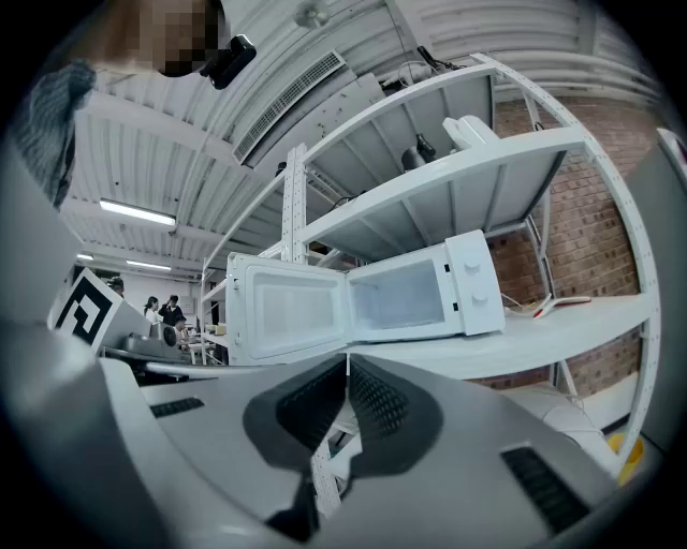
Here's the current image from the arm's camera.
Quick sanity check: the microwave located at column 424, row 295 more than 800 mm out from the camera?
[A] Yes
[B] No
B
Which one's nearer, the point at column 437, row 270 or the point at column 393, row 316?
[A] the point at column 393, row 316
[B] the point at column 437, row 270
B
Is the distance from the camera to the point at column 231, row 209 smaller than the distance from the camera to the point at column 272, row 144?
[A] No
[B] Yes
A
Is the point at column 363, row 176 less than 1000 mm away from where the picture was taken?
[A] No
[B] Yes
B
